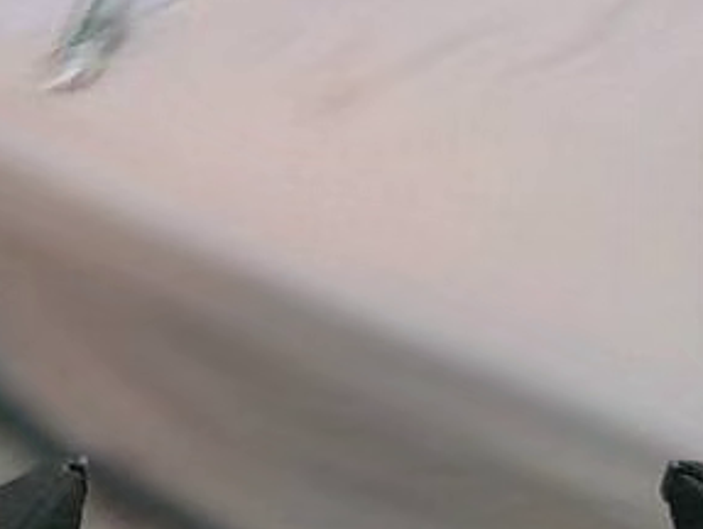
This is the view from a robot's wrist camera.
### From where the camera stands, is point (263, 94) or point (520, 285) closer?
point (520, 285)

### the camera and point (143, 74) less than 1 m apart? (Y/N)
Y

### Does point (642, 407) sit beyond the 0.2 m mark from the camera? (Y/N)
Y

### What's the straight distance from point (520, 285) over to point (263, 94)?
~0.202 m

### Looking at this photo, what's the depth of point (701, 344)?
~0.453 m

